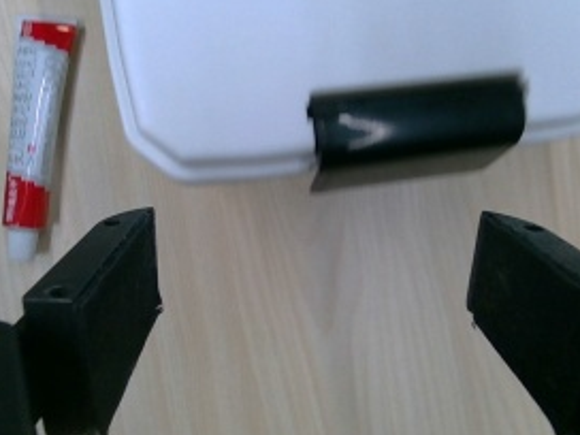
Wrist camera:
Tell me whether the lid at (372, 33) needs to go down or up in the image to reach the tube at (35, 133).
=> down
For the lid at (372, 33), the stationary target, which direction must the tube at (35, 133) be moved horizontally in the image?
=> right
The lid at (372, 33) is staying where it is; to get the tube at (35, 133) there, must it go farther from the camera or closer to it?
=> closer
